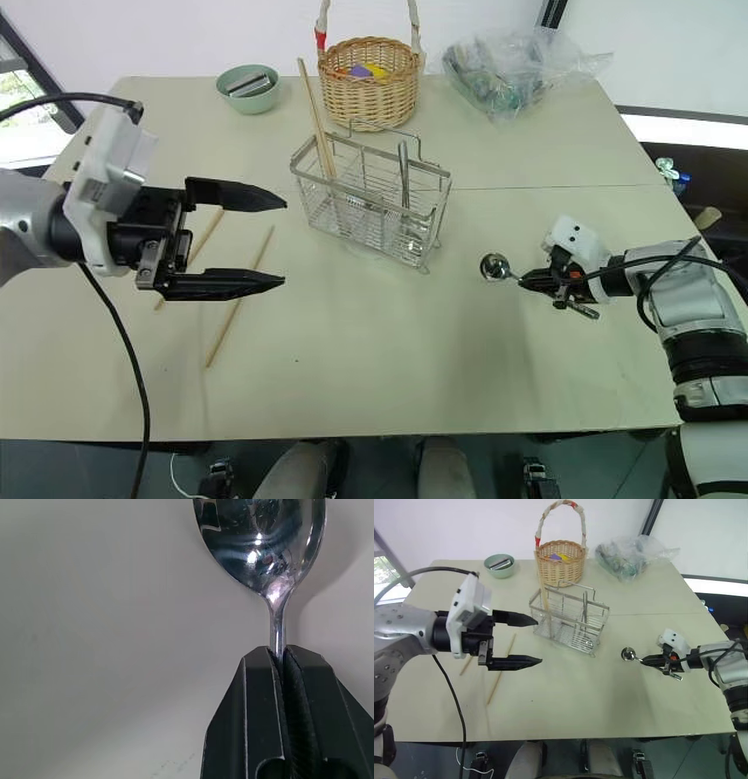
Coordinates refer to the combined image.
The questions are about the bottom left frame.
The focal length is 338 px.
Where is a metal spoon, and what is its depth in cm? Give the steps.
Location: (260, 514)
Endpoints: (206, 544), (320, 544)
Size in the image = 320 − 206 = 114 px
Real size ≈ 3.5 cm
Depth = focal length × real size / size in the image = 338 × 3.5 / 114 = 10.4 cm
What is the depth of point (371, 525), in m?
0.113
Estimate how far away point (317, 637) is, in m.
0.108
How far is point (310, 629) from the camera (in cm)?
10.9
